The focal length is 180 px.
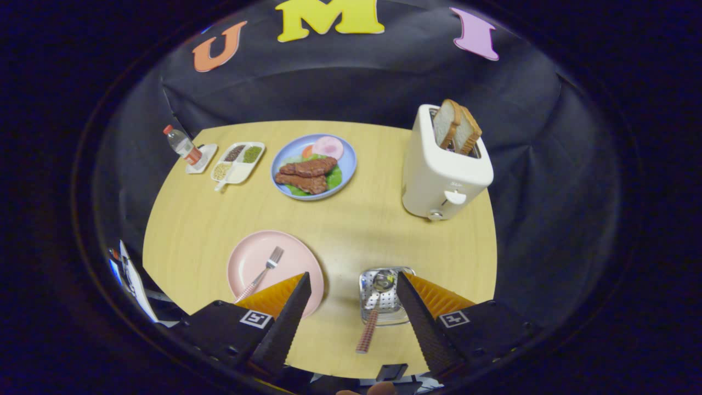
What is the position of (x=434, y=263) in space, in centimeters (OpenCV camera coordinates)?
(15.4, 14.2, 30.3)

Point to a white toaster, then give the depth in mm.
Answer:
(444, 176), 221 mm

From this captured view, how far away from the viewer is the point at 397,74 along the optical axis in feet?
1.26

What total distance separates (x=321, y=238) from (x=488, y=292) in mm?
405

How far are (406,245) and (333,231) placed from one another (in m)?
0.15

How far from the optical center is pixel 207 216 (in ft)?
1.11

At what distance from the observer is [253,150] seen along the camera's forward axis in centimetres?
43.1

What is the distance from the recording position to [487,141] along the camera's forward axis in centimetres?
53.0

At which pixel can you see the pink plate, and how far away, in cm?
(258, 263), 29.1 cm

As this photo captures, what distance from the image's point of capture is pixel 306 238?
329 mm

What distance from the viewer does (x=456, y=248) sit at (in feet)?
1.05

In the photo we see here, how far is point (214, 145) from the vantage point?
45.3 cm

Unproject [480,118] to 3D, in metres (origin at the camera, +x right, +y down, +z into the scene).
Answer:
(0.452, -0.341, 0.448)

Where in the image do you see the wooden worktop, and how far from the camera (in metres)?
(351,219), 0.354 metres

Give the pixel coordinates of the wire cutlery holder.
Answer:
(384,296)

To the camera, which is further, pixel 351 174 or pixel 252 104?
pixel 252 104

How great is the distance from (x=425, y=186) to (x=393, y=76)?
1.392 ft

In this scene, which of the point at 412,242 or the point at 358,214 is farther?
the point at 358,214

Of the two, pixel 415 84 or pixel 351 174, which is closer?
pixel 351 174

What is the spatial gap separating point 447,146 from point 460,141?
3.0cm

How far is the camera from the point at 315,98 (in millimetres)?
497
